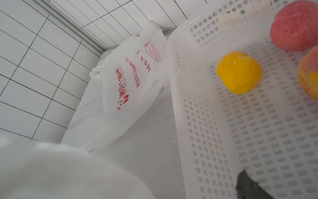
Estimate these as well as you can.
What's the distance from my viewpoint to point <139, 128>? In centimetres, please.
That's 48.7 centimetres.
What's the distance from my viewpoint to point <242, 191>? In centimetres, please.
That's 9.6 centimetres.
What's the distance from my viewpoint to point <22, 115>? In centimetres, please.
That's 68.1 centimetres.
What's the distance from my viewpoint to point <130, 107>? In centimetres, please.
That's 52.3 centimetres.
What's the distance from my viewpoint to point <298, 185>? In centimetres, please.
That's 25.8 centimetres.
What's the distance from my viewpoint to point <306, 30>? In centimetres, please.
That's 27.1 centimetres.
